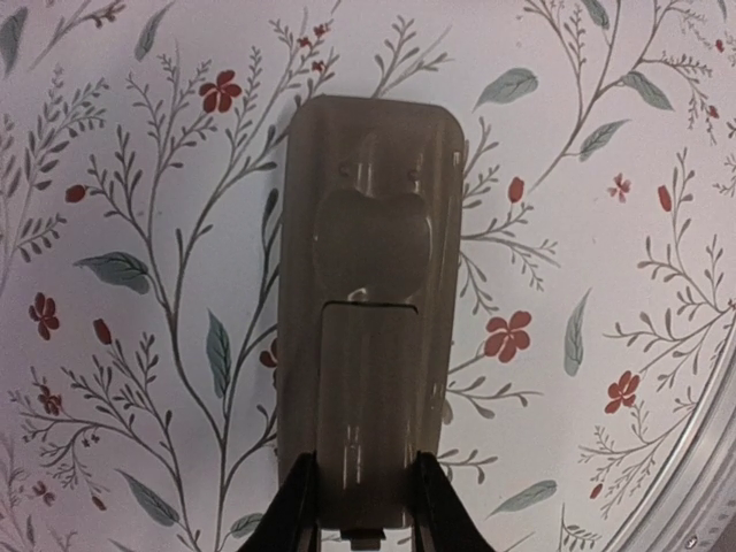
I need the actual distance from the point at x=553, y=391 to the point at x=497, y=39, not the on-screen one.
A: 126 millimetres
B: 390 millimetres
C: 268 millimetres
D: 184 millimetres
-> A
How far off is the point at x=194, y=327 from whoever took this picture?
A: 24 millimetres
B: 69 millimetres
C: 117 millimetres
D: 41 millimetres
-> C
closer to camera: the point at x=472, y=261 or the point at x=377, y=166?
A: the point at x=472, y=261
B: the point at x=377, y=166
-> B
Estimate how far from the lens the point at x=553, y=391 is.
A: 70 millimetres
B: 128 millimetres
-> B
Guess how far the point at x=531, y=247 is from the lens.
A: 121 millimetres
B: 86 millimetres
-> A
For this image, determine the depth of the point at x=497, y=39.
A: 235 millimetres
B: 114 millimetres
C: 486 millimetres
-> B
